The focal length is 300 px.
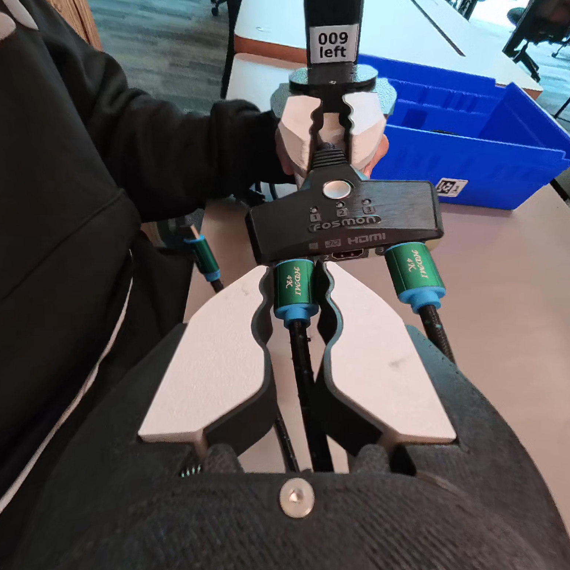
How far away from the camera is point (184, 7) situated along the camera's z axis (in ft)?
9.488

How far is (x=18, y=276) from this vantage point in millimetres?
218

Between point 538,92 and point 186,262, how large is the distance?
0.941 meters

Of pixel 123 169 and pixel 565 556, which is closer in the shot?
pixel 565 556

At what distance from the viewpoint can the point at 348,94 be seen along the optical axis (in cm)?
23.5

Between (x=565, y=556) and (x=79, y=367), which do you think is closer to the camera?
(x=565, y=556)

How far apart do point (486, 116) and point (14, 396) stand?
0.723 m

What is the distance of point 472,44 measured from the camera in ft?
2.834

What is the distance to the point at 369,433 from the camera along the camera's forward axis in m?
0.064

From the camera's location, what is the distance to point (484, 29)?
3.650 m

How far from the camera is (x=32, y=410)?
0.721 ft

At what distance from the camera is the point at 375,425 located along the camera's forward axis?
0.209ft

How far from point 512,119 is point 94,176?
60.2 centimetres

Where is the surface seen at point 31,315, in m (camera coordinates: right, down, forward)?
(-0.179, 0.022, 0.219)

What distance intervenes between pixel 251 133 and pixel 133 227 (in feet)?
0.512

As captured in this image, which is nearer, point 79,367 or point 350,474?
point 350,474

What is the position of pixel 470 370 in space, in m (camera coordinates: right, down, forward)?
(0.185, 0.085, 0.286)

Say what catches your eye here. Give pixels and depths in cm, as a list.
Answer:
- blue bin (479, 151): 35.6 cm
- green HDMI plug (293, 289): 12.7 cm
- loose green plug (203, 254): 18.3 cm
